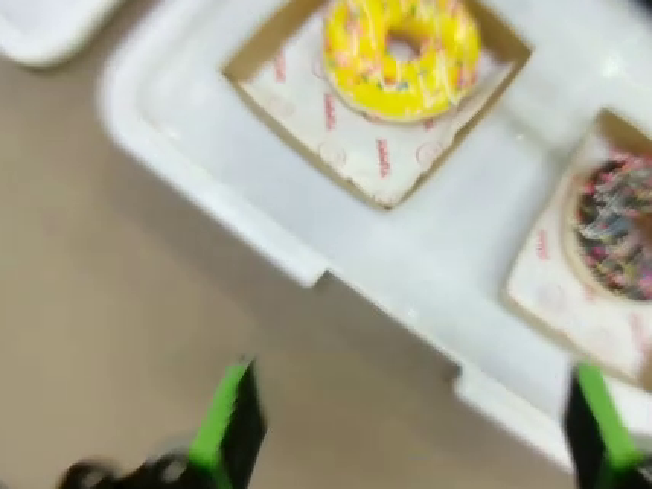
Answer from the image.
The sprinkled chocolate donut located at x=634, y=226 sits thirty centimetres from the camera.
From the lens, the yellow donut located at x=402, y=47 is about thirty-two centimetres away.
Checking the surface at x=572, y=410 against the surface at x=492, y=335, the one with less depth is the surface at x=572, y=410.
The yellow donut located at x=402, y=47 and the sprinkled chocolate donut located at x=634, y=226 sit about eighteen centimetres from each other.
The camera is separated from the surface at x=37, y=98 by thirty-four centimetres.
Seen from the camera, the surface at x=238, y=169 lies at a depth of thirty-three centimetres.
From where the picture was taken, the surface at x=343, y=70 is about thirty centimetres away.
